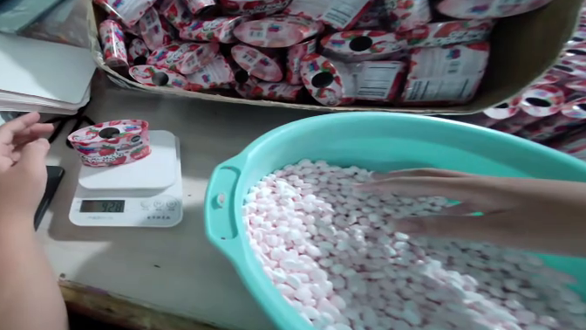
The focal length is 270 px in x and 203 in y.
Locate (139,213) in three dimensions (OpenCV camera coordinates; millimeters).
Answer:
(-157, 73, 276)

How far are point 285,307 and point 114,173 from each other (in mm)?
243

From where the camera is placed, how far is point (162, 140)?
0.345 m

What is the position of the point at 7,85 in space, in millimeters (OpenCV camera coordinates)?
(-353, -150, 251)

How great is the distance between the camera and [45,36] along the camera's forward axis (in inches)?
13.78

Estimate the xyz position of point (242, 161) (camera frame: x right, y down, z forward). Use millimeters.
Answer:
(-41, -5, 262)

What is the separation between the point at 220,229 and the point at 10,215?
18.5 cm

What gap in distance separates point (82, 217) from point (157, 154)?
5.55 inches

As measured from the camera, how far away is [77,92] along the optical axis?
0.313 metres

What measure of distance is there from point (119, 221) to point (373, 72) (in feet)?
1.361

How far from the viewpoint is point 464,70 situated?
45.4cm

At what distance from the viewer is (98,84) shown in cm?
39.7

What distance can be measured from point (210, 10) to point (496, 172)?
1.390ft

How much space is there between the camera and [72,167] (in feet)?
0.997

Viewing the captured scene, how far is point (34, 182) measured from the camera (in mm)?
179

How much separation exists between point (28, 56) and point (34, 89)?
3.78 inches

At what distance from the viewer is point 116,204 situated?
10.73 inches

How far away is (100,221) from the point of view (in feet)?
0.829
